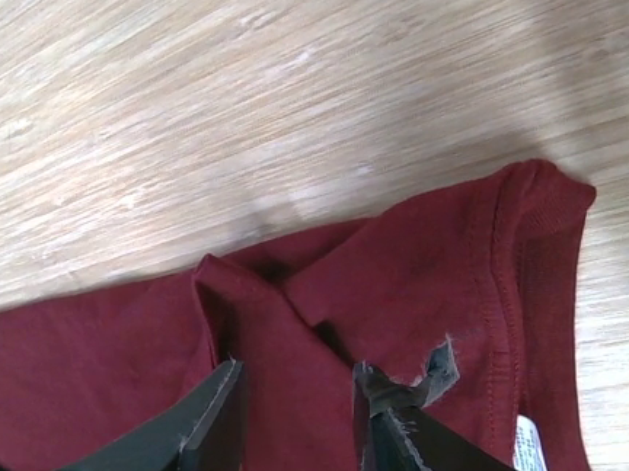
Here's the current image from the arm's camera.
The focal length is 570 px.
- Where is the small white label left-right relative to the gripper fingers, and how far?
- 81 millimeters to the right.
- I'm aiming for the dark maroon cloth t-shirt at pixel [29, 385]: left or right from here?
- Left.
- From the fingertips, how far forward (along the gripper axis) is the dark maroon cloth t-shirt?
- Approx. 81 millimeters.
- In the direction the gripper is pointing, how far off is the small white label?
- Approx. 8 millimeters.
